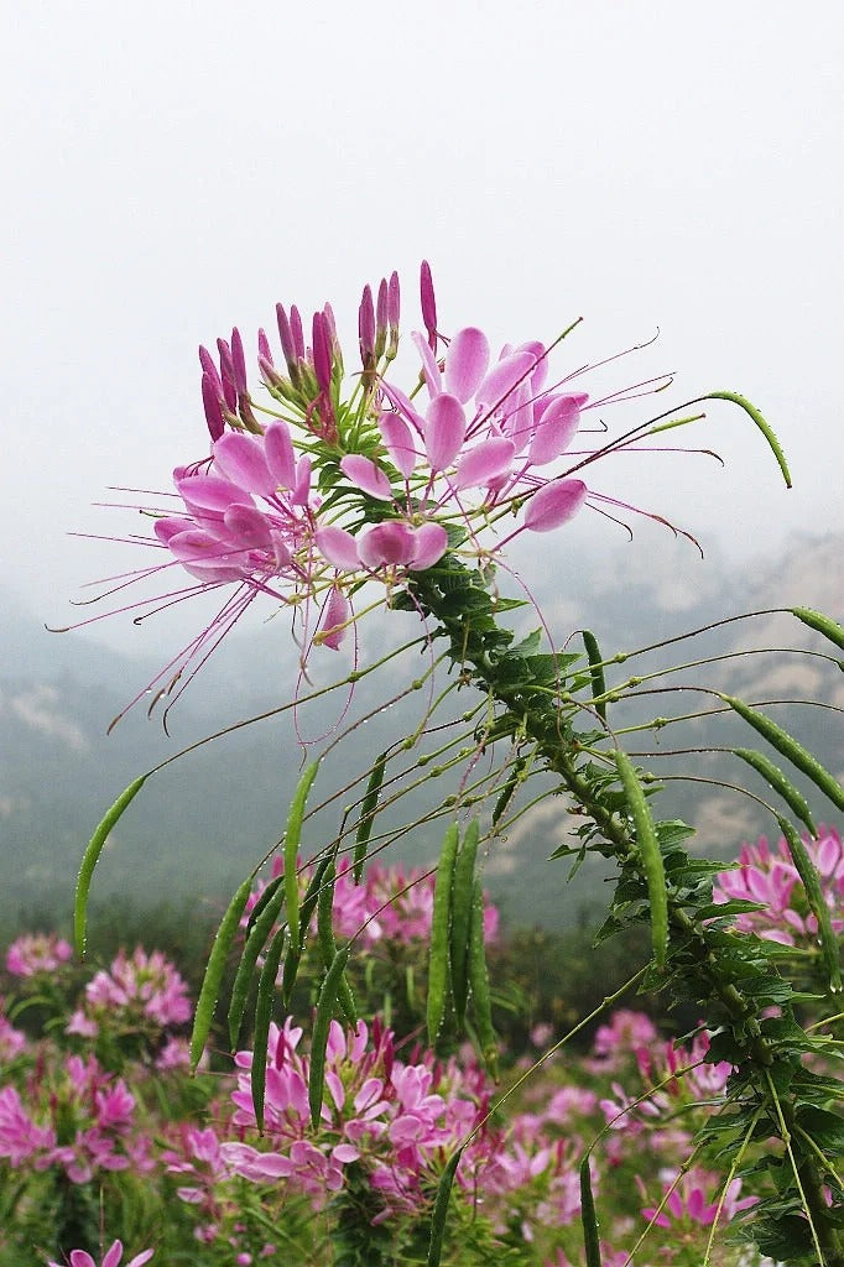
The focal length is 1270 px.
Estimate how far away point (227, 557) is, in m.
0.407
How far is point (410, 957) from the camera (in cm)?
97.7
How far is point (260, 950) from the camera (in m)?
0.388
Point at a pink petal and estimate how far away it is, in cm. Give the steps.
Location: (443, 431)
Opposite edges: (439, 470), (447, 392)
Size in pixels = √((447 − 439)² + (470 − 392)²) = 78 px
Physical size ≈ 2.4 cm
Distance from the camera = focal length × physical size / size in pixels = 1270 × 2.4 / 78 = 39.1 cm
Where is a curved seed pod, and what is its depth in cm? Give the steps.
Location: (646, 856)
Opposite edges: (619, 747), (665, 965)
Size in pixels = √((665 − 619)² + (965 − 747)²) = 223 px
Physical size ≈ 6.2 cm
Distance from the camera = focal length × physical size / size in pixels = 1270 × 6.2 / 223 = 35.3 cm
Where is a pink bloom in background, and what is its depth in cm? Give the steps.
Location: (698, 1202)
Opposite edges: (641, 1211), (756, 1197)
Size in pixels = √((756 − 641)² + (1211 − 1197)²) = 116 px
Physical size ≈ 7.0 cm
Distance from the camera = focal length × physical size / size in pixels = 1270 × 7.0 / 116 = 76.6 cm
